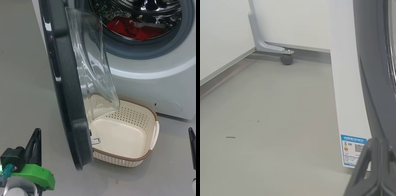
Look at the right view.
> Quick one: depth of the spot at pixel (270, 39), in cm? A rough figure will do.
about 122 centimeters
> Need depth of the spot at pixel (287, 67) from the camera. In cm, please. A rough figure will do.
about 121 centimeters
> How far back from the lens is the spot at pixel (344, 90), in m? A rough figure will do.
about 0.50 meters
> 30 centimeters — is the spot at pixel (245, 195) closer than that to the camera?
no
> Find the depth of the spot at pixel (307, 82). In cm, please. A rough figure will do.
about 106 centimeters
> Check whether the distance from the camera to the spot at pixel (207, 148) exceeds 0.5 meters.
yes
